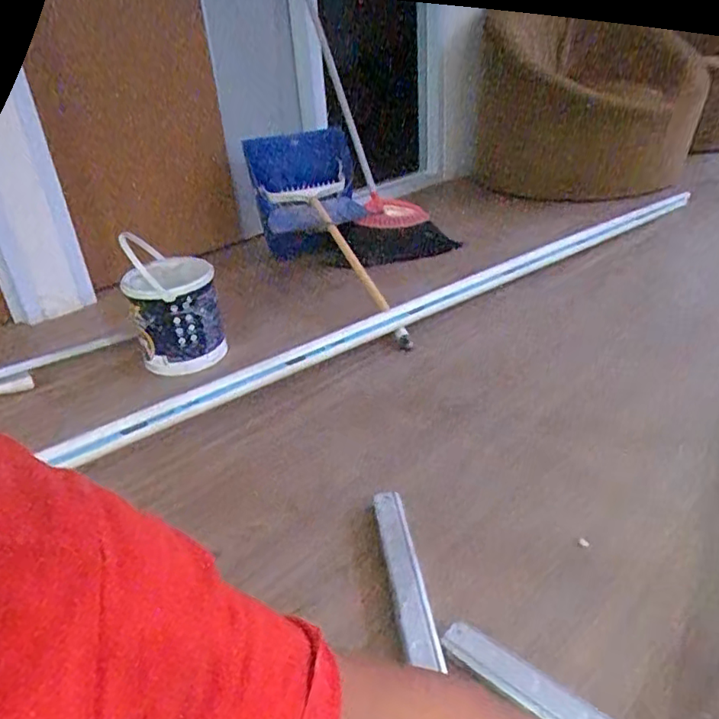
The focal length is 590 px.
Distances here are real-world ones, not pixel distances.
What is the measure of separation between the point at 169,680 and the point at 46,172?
4.224ft

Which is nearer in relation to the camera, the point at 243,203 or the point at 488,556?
the point at 488,556

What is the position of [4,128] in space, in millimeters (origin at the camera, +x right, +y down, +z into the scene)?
(-715, -466, 1192)

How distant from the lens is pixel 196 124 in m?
1.547

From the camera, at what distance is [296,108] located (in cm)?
154.0

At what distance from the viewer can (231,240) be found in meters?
1.605

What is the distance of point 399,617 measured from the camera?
67.8 centimetres

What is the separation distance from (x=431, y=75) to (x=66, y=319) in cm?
111.4

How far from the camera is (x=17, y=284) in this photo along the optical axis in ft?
4.337

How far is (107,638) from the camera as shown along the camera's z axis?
0.198 meters

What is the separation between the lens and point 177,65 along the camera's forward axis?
1495 millimetres

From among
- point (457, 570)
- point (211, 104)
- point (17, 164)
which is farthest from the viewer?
point (211, 104)

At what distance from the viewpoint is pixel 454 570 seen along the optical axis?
2.568ft

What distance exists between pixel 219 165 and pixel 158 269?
1.835ft

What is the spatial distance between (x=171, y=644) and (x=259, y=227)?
55.50 inches

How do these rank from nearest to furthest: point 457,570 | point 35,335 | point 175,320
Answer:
point 457,570
point 175,320
point 35,335

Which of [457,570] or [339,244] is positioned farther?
[339,244]

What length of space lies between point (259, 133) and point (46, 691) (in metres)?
1.559

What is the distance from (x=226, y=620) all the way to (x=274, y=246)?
4.481ft

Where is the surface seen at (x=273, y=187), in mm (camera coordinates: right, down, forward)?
(-224, -448, 1540)

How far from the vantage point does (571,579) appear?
2.481ft

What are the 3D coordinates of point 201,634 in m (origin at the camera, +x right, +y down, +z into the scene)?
(-0.064, 0.112, 0.241)

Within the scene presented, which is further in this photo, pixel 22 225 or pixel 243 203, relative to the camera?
pixel 243 203
